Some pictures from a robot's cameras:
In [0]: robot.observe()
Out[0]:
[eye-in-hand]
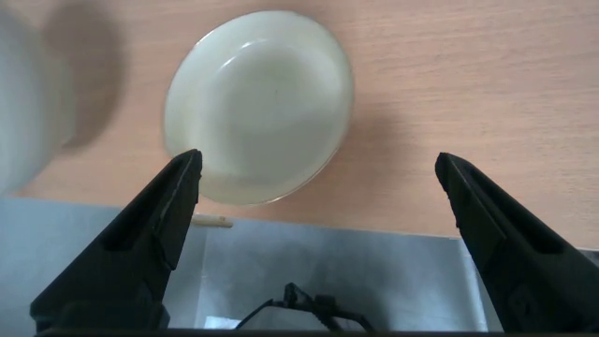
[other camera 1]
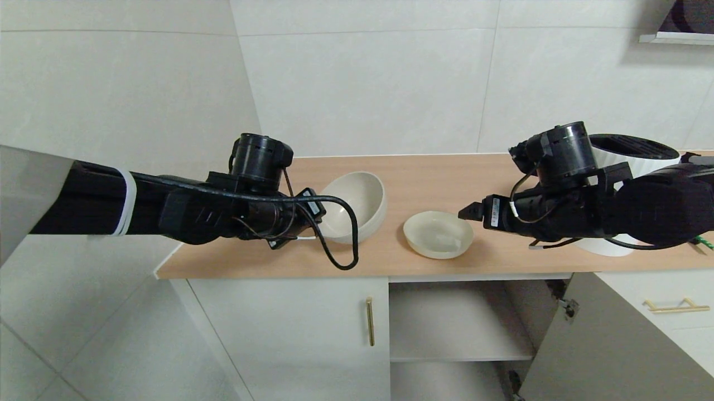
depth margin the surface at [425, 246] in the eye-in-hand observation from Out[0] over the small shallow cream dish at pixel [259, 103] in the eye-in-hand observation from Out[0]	62 centimetres
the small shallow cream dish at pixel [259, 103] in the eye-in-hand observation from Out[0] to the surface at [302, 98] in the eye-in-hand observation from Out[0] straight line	4 centimetres
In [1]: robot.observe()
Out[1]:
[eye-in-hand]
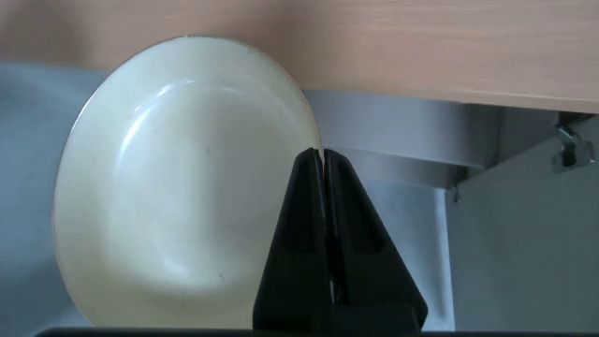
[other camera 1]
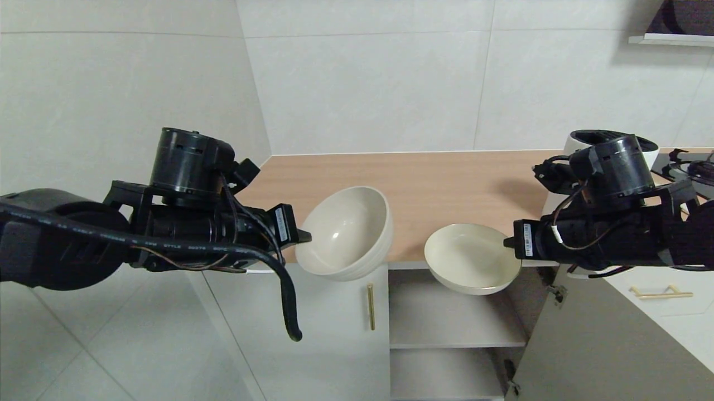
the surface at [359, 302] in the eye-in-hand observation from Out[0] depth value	92 centimetres
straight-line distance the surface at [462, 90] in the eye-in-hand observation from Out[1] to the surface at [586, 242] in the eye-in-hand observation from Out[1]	20 centimetres
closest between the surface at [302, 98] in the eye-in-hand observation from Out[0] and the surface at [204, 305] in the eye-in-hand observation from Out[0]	The surface at [302, 98] in the eye-in-hand observation from Out[0]
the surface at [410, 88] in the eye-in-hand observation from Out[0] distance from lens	23 centimetres
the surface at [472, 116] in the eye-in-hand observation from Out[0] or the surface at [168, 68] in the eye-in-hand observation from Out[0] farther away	The surface at [168, 68] in the eye-in-hand observation from Out[0]
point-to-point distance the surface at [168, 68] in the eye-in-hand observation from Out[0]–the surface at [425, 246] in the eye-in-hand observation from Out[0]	83 centimetres
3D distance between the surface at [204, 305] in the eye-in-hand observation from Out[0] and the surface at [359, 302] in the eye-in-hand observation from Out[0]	55 centimetres
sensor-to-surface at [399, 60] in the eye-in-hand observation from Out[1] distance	23 centimetres
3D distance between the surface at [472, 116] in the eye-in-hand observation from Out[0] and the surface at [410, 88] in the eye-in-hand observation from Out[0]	5 centimetres
